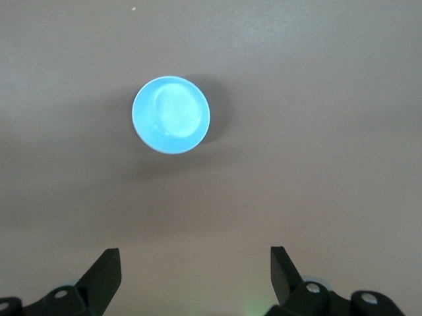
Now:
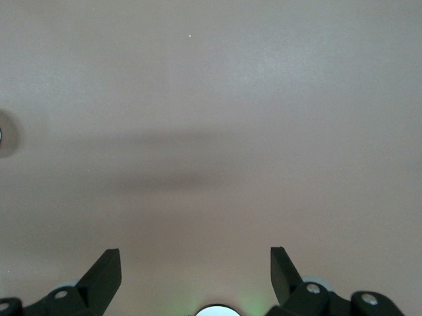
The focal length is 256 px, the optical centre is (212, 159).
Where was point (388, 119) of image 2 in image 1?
[411, 95]
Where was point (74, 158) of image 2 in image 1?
[17, 188]
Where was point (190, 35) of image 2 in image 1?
[133, 9]
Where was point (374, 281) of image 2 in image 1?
[394, 282]
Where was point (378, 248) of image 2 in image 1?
[397, 248]
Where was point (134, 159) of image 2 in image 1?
[92, 181]
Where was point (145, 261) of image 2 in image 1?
[129, 289]
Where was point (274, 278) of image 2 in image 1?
on the gripper
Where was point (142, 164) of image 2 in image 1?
[103, 186]
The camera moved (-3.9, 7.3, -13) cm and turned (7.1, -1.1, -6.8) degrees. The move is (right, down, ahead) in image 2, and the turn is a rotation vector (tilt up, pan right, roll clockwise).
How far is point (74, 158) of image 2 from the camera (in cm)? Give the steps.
In image 1: (17, 188)
Lens distortion: small
Without the rotation = (17, 188) rotated by (-7.1, 1.1, 6.8) degrees = (18, 197)
Disparity in x = 18 - 74 = -56 px
Pixels from centre = 18 - 212 = -194 px
Depth = (focal length * move right - pixels from centre * move ahead) / disparity = (256 * (-3.9) - (-194) * (-13)) / (-56) = (-998.4 - 2522) / (-56) = -3520.4 / (-56) = 62.9 cm
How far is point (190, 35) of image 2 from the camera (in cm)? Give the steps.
In image 1: (133, 9)
Lens distortion: small
Without the rotation = (133, 9) rotated by (-7.1, 1.1, 6.8) degrees = (158, 42)
Disparity in x = 158 - 190 = -32 px
Pixels from centre = 158 - 212 = -54 px
Depth = (focal length * move right - pixels from centre * move ahead) / disparity = (256 * (-3.9) - (-54) * (-13)) / (-32) = (-998.4 - 702) / (-32) = -1700.4 / (-32) = 53.1 cm
